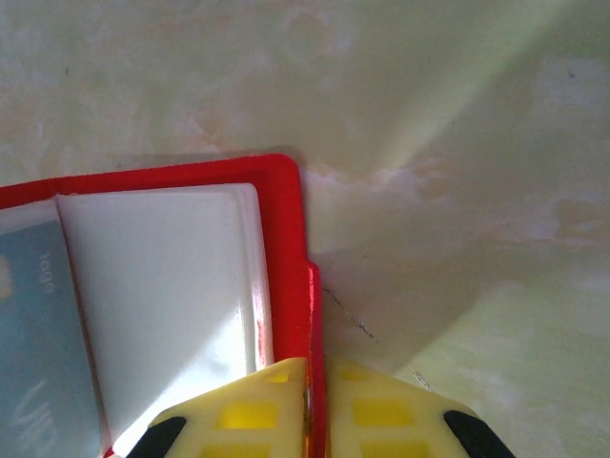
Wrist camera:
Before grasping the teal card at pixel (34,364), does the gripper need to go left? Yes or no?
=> Yes
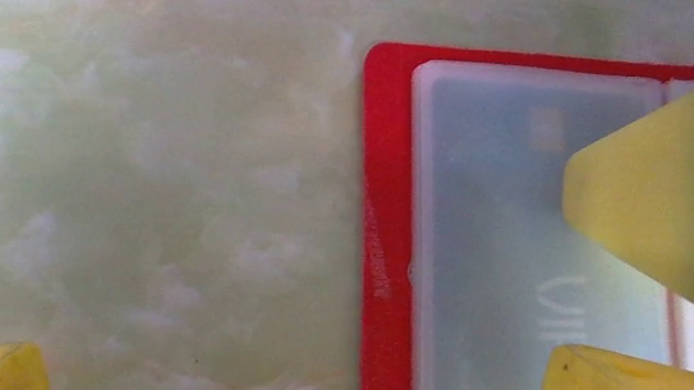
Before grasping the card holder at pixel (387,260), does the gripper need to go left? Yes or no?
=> No
